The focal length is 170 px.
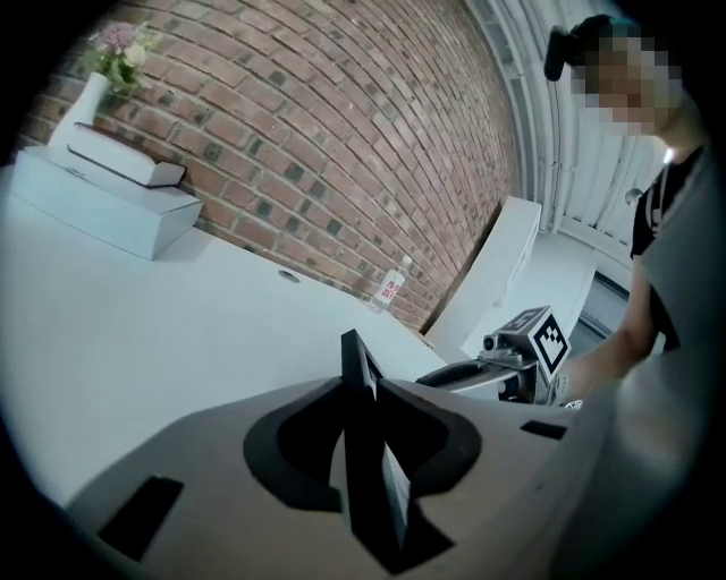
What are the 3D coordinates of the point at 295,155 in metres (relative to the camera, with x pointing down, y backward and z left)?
(-0.333, -0.348, 0.168)

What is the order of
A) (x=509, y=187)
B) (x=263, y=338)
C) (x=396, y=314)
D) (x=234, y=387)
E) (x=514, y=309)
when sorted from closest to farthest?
(x=234, y=387) → (x=263, y=338) → (x=396, y=314) → (x=509, y=187) → (x=514, y=309)

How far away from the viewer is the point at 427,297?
1.026 meters

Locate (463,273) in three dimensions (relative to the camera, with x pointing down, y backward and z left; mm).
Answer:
(-115, -1194, -769)

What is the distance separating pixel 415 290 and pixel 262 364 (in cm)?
86.5

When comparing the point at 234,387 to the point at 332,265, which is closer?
the point at 234,387

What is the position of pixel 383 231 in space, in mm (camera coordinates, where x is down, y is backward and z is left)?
(-212, -612, -79)

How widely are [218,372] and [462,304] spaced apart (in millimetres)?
1216

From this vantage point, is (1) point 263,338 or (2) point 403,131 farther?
(2) point 403,131

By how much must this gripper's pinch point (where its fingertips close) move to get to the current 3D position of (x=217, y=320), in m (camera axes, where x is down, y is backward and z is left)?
(-0.020, -0.040, 0.164)

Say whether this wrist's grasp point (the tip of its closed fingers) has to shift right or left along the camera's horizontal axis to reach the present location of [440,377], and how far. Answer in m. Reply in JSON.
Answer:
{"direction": "right", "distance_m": 0.093}

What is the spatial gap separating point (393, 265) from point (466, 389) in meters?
0.617

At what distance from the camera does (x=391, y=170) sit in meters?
0.505

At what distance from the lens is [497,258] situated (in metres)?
0.957

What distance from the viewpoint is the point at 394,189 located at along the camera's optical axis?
1.795ft

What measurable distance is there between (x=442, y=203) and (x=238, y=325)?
0.873m

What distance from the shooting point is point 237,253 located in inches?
13.06

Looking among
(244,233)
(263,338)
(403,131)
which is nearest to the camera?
(263,338)

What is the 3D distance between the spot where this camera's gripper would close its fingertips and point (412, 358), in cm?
33.7

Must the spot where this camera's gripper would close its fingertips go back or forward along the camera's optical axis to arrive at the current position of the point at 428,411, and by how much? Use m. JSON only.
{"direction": "back", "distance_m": 0.052}

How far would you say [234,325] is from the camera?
0.162 meters

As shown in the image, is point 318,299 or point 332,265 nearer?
point 318,299

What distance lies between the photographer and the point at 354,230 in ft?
1.790

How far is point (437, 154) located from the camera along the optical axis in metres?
0.560

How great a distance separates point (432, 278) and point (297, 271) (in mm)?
758

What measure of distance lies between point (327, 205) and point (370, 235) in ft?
0.620

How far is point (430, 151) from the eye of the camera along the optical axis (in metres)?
0.538
